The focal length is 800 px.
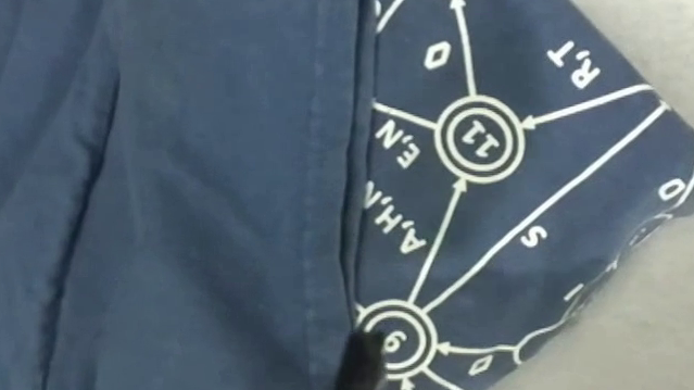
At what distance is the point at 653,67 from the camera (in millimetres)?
269

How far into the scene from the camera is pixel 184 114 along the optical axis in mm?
283

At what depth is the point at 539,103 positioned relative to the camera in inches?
9.91

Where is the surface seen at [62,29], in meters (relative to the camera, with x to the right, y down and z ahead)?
(-0.098, -0.057, 0.298)

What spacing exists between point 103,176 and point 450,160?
12.4 cm

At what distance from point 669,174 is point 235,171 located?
0.144 meters

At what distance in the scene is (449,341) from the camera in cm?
26.7

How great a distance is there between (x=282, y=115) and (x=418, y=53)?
0.050 meters

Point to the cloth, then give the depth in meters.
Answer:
(223, 212), 0.281 meters

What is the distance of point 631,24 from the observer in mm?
268

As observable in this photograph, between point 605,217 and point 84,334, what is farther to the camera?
point 84,334

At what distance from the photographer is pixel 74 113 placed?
0.293 m

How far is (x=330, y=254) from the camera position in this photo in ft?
0.890

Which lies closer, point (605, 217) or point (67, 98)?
point (605, 217)

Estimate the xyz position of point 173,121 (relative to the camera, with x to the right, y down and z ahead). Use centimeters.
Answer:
(-5.8, -2.5, 28.4)

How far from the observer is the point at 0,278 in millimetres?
304

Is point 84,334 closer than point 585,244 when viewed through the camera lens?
No

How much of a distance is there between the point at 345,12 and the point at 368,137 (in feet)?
0.132
